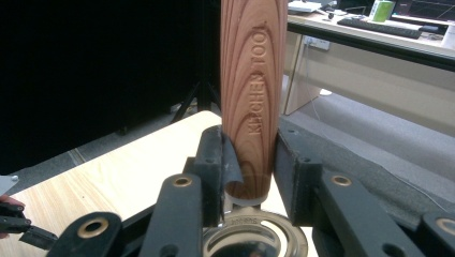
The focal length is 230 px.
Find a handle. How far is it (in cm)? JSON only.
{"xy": [253, 96], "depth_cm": 8.8}
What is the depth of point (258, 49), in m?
0.082
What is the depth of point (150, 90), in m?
1.439
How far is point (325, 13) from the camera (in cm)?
152.6
